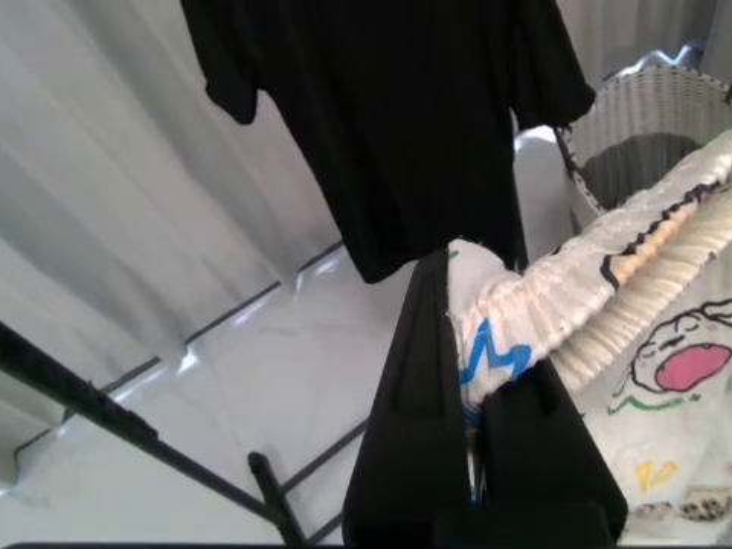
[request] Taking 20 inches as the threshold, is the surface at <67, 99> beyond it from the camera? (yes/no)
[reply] Yes
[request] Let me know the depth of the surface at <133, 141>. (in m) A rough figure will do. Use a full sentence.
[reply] From the lens, the surface at <133, 141> is about 1.19 meters away.
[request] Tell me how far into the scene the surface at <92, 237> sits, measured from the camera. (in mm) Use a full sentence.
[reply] The distance from the camera to the surface at <92, 237> is 1282 millimeters.
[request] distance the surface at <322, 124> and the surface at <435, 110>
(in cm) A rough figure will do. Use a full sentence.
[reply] The surface at <435, 110> lies at a distance from the surface at <322, 124> of about 16 centimeters.
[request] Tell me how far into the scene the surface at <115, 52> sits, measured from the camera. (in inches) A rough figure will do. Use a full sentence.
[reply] The estimated depth of the surface at <115, 52> from the camera is 42 inches.
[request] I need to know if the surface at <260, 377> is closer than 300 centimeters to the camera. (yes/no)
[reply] Yes
